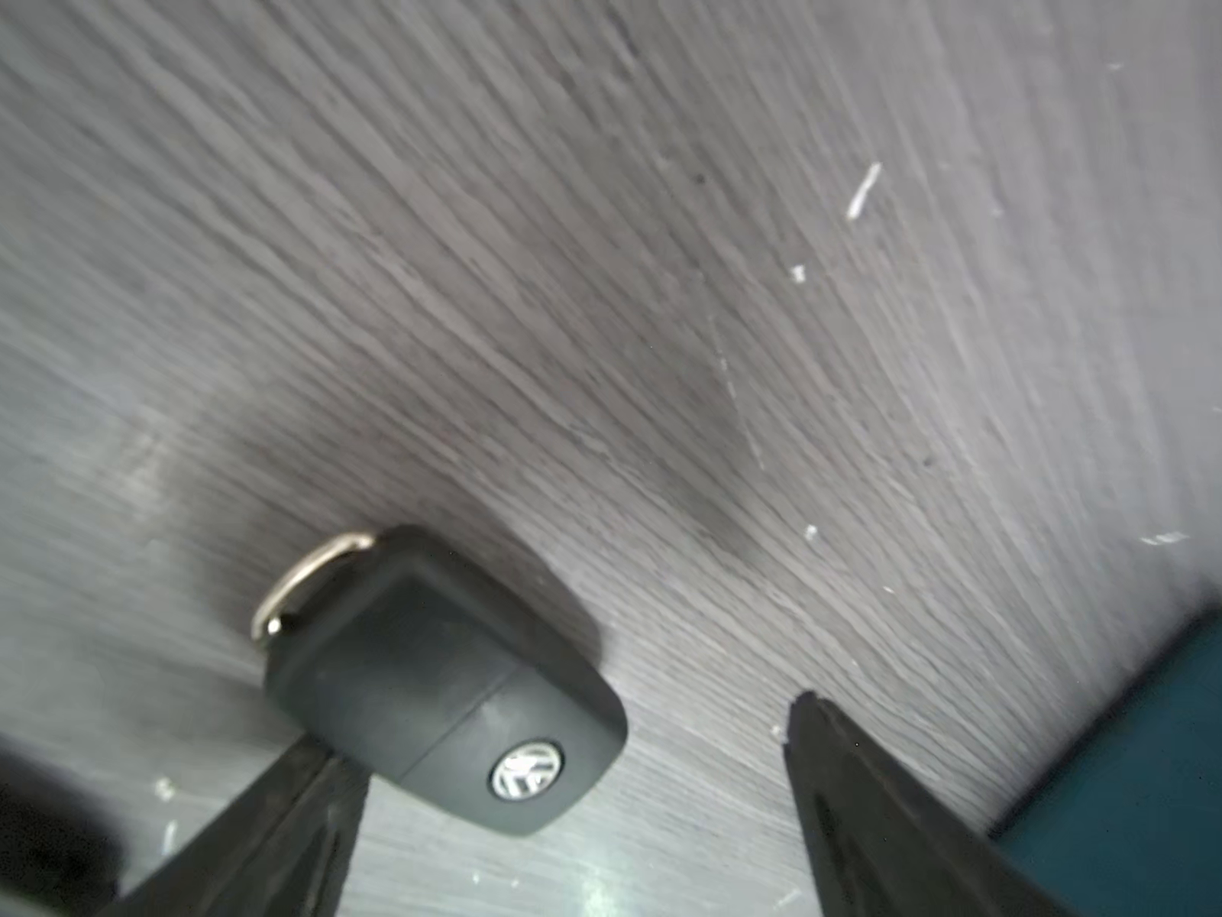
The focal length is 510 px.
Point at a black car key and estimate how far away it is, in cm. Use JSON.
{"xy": [415, 670], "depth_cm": 7.7}
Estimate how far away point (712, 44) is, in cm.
7.6
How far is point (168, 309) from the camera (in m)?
0.065
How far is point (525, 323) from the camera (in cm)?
8.1
